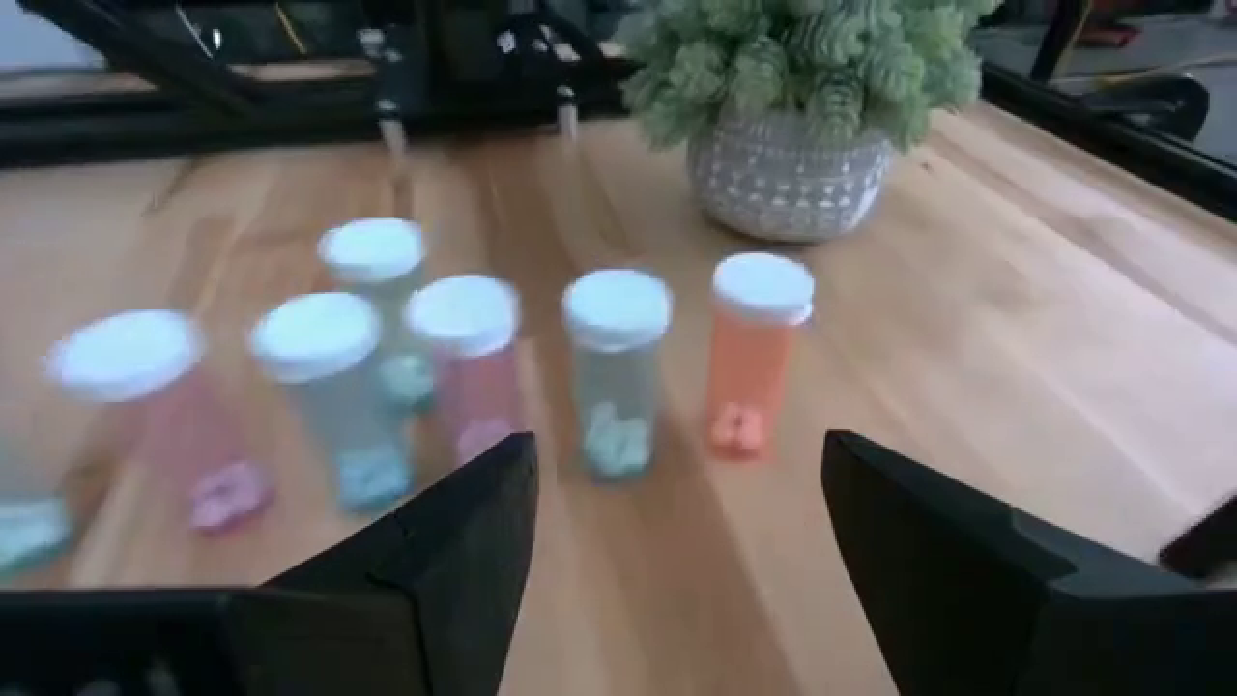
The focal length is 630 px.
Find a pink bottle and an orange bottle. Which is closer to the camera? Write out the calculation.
Pink bottle: at (126, 364), depth ≈ 14.0 cm
Orange bottle: at (762, 283), depth ≈ 16.7 cm
Depths: 14.0 < 16.7
Closer to the camera: pink bottle
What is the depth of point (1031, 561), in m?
0.062
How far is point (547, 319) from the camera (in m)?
0.251
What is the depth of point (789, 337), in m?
0.169
